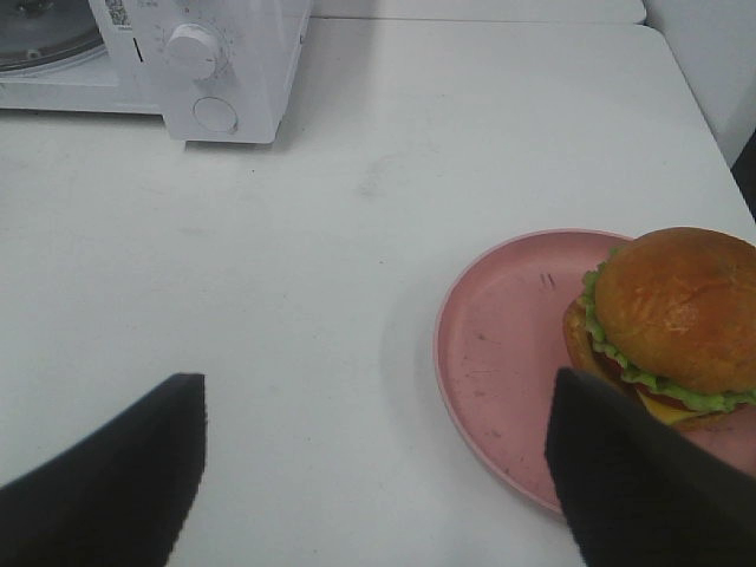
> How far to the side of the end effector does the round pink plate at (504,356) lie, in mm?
Right: 91 mm.
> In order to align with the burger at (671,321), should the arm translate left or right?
Right.
